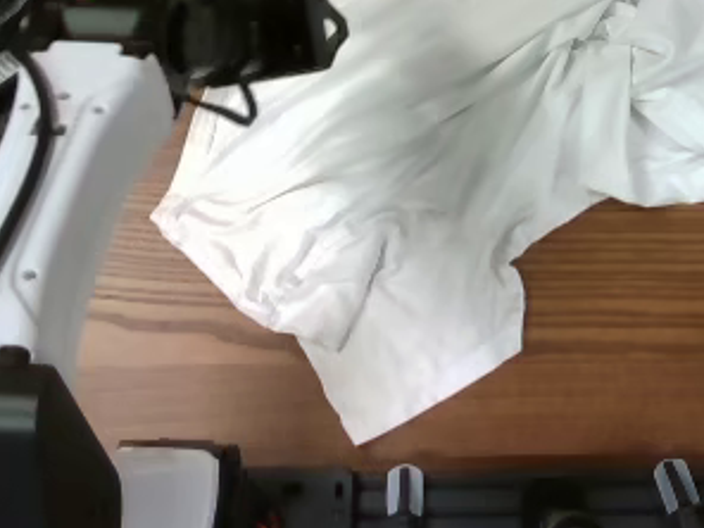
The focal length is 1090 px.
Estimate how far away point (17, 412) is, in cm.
40.2
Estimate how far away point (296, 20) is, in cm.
71.6
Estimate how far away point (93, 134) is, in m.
0.501
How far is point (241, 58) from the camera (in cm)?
68.9
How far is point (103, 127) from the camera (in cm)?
50.6
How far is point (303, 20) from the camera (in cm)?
71.4
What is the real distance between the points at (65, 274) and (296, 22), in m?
0.287
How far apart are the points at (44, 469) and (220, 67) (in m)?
0.314
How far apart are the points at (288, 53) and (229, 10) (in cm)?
5.9
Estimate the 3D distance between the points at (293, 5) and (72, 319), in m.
0.297
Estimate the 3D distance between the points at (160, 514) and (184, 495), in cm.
3.5
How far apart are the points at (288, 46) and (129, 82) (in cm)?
20.0
